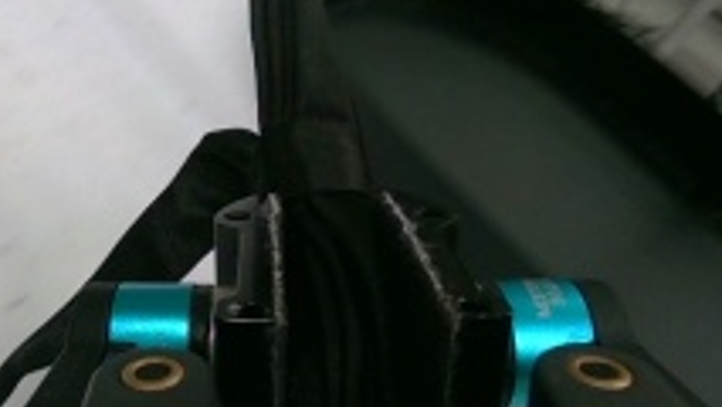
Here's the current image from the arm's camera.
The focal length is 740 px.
Hey, which is nearer the camera, point column 401, row 171 or point column 574, row 337?
Answer: point column 574, row 337
Point column 530, row 96 vs point column 344, row 310: is the first one farther from the camera? True or false?
Answer: true
nearer the camera? point column 683, row 144 or point column 106, row 52
Answer: point column 106, row 52
How far does the camera sit from point column 550, row 93 (cm)?
Answer: 32.5 centimetres
Using depth, how far is point column 550, row 93 from point column 574, row 337 (cm)?
Answer: 25.7 centimetres
How far off is point column 106, row 52 from point column 344, row 310 (cm)?
Answer: 16.5 centimetres
